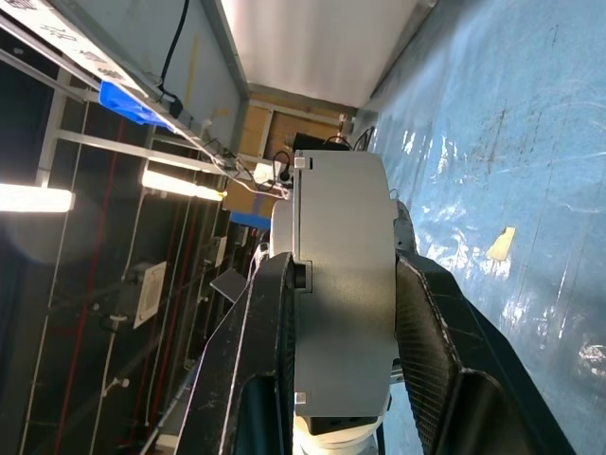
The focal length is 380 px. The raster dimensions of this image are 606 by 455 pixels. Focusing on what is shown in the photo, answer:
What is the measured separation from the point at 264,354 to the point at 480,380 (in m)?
0.04

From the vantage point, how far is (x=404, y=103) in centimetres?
71.3

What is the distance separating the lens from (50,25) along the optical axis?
36.9cm

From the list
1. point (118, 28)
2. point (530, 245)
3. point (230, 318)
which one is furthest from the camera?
point (118, 28)

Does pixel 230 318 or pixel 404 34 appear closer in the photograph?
pixel 230 318

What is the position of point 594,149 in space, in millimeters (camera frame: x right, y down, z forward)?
(168, -46, 209)

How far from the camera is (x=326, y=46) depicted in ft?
3.06

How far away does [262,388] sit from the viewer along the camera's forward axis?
0.06m

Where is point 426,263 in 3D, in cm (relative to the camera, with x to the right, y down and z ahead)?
(2.9, 0.7, 8.4)

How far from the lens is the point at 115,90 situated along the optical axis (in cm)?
63.7

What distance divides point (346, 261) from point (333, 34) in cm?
90.6

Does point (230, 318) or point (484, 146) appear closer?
point (230, 318)

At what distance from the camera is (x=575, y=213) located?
20.9cm

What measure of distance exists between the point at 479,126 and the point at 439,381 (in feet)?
1.18

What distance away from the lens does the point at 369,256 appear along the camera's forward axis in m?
0.09

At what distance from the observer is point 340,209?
0.10 metres

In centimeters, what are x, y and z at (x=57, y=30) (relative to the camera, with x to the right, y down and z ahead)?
(-24.6, -20.4, 38.0)

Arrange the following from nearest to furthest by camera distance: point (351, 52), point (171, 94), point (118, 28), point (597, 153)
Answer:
point (597, 153)
point (118, 28)
point (171, 94)
point (351, 52)

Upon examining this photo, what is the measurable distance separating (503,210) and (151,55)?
1.697 feet

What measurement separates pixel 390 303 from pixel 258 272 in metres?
0.03

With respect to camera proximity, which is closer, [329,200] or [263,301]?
[263,301]

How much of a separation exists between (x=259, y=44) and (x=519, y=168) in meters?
0.91

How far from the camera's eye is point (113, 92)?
0.64m
